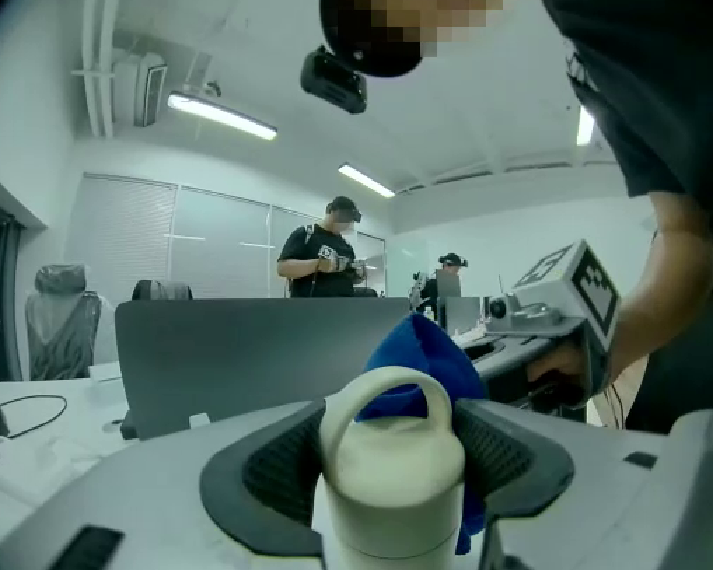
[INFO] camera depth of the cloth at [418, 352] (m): 0.12
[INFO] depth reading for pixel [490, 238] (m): 3.27
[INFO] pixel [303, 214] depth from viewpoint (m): 3.12
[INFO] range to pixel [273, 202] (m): 2.80
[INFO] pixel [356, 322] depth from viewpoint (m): 0.59
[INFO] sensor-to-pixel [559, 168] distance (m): 2.40
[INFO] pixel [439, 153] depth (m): 3.16
